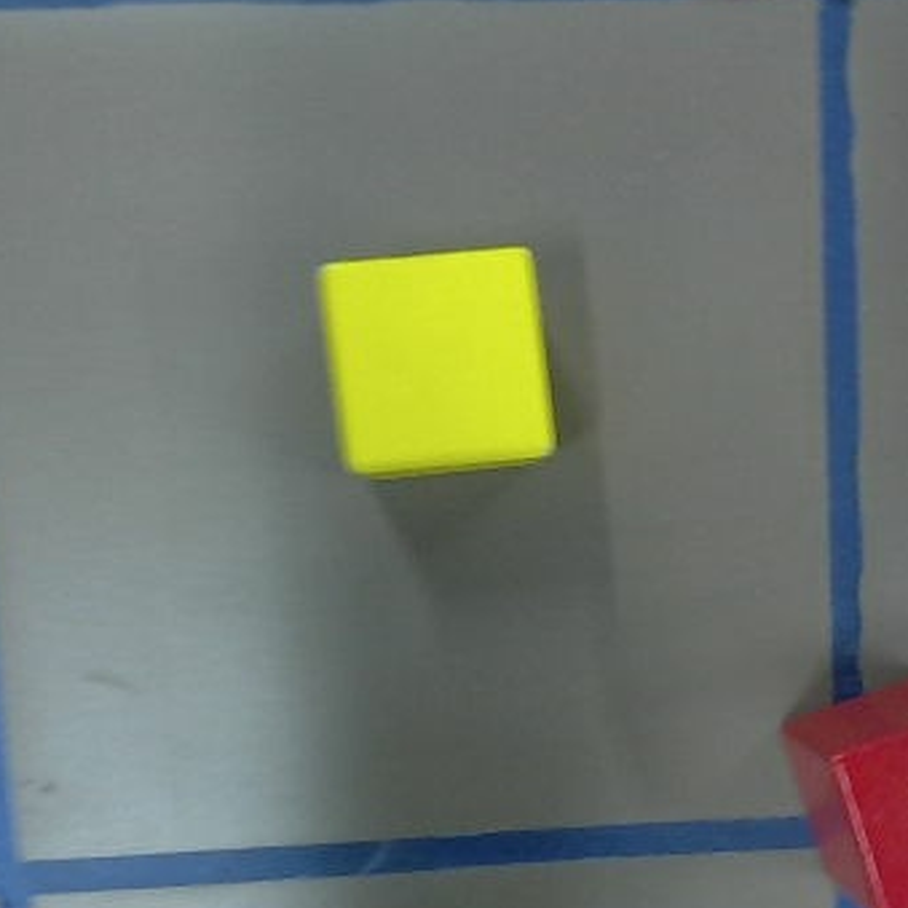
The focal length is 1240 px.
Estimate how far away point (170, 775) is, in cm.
34.8
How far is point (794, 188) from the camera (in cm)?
34.3
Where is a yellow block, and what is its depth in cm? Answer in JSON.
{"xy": [437, 352], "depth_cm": 29.3}
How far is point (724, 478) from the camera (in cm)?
35.0
